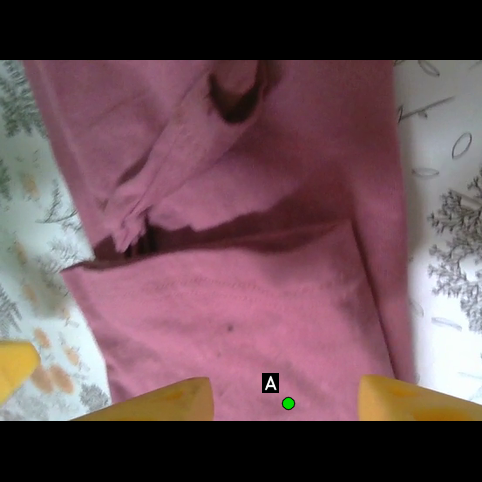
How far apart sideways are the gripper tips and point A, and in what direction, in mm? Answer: right: 2 millimetres
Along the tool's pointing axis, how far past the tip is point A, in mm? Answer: 36 millimetres
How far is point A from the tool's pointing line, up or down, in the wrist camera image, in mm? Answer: down: 43 millimetres
